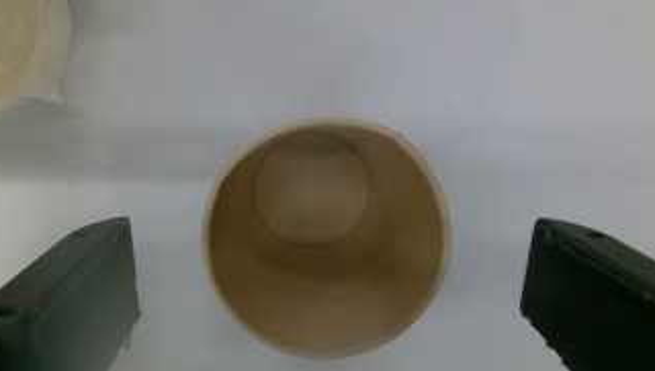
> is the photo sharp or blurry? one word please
blurry
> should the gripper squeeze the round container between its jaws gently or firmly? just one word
gently
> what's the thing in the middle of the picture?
it's an empty, open round container that looks tan or brown, like a paper cup seen from above.
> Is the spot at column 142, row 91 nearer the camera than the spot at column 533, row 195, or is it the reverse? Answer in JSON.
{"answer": "spot at column 142, row 91"}
